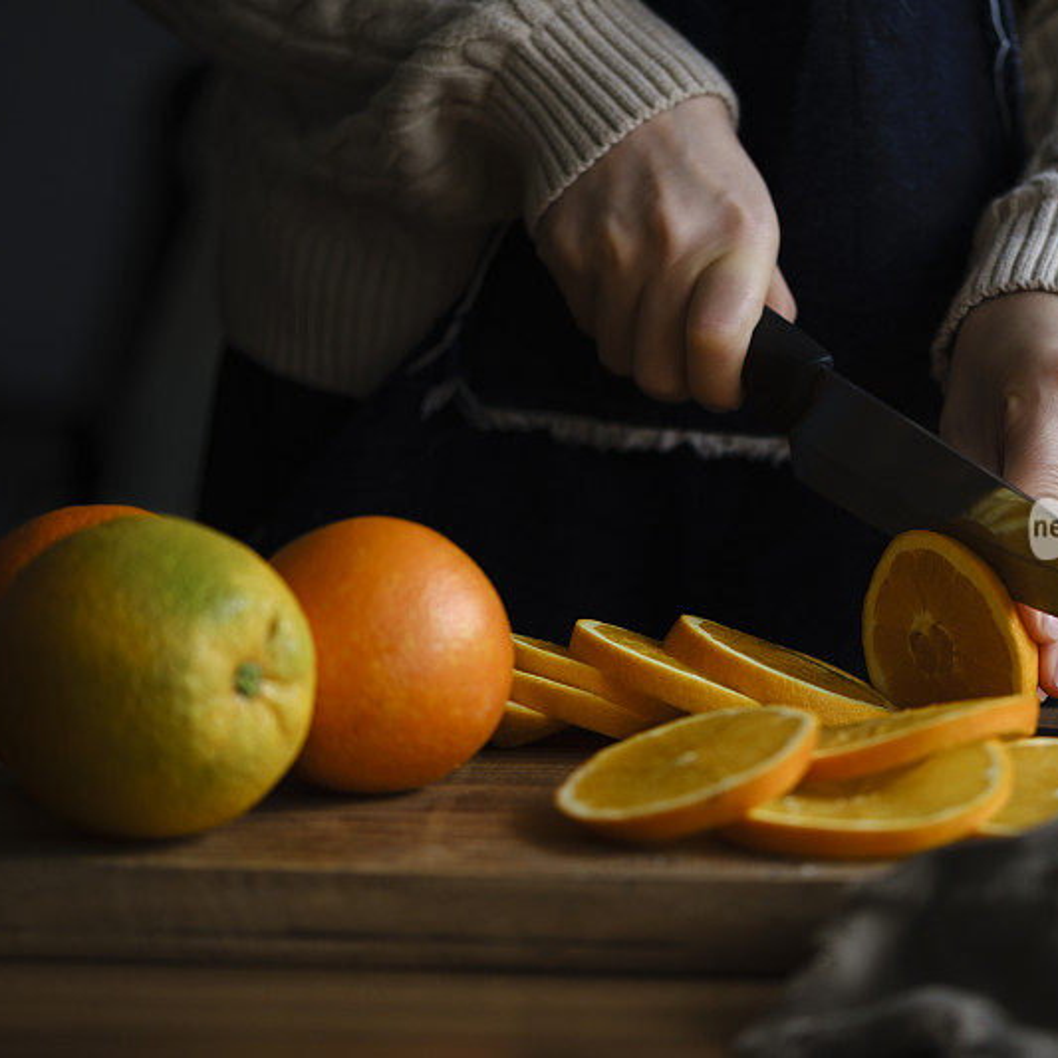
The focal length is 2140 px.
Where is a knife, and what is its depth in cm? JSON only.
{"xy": [927, 485], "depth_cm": 71.2}
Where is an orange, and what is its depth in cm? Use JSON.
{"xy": [147, 677], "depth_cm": 55.8}
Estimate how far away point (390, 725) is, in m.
0.61
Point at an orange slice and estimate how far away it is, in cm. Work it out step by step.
Location: (884, 808)
Edge pixels: (727, 836), (1011, 781)
Size in pixels = sqrt((1011 - 727)**2 + (836 - 781)**2) = 289 px
True size ~ 7.9 cm
Distance from the camera = focal length * true size / size in pixels = 2140 * 7.9 / 289 = 58.5 cm
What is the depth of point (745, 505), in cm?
87.0
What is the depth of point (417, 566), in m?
0.63
